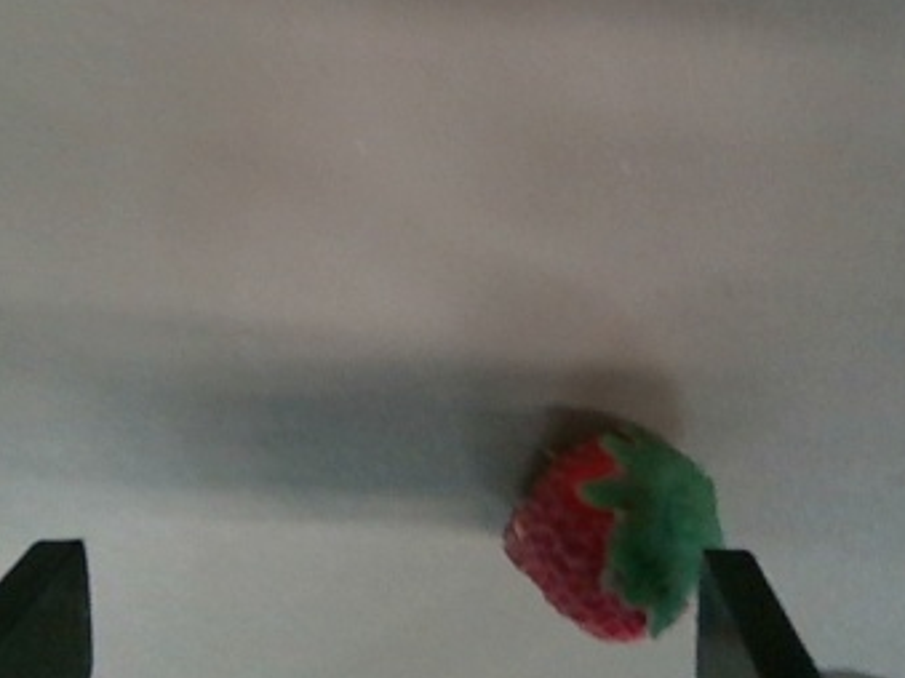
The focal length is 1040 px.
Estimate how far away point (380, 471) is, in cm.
18.3
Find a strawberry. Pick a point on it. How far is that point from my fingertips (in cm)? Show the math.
Where the fingertips would meet: at (403, 567), depth ~ 16.4 cm
Strawberry: at (610, 532), depth ~ 15.9 cm
Ahead = object depth - fingertip depth = 15.9 - 16.4 = -0.5 cm
Right of the fingertips ~ 3.2 cm
Down from the fingertips ~ -0.7 cm
Straight-line distance = sqrt(ahead**2 + right**2 + down**2) = sqrt((-0.5)**2 + 3.2**2 + (-0.7)**2) = 3.3 cm
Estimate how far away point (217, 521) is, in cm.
19.0
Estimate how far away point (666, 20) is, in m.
0.142
